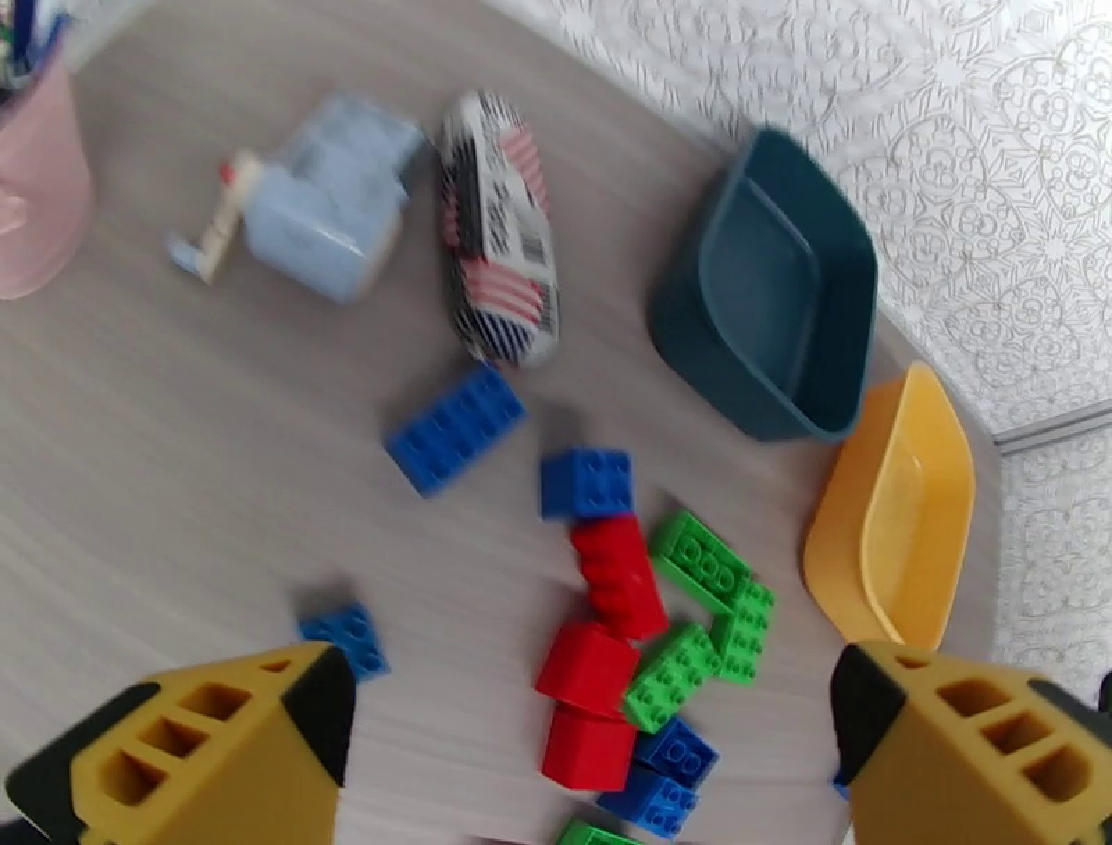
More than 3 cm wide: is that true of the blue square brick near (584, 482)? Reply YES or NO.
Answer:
YES
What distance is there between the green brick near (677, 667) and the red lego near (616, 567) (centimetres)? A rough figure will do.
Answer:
Between the green brick near (677, 667) and the red lego near (616, 567), the distance is 8 cm.
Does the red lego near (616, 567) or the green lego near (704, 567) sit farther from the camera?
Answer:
In this photo, of the red lego near (616, 567) and the green lego near (704, 567), the more distant one is the green lego.
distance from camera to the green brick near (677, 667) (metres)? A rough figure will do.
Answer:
The camera sees the green brick near (677, 667) at a depth of 0.30 m.
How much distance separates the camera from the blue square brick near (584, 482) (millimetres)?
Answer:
In camera coordinates, the blue square brick near (584, 482) has a depth of 271 mm.
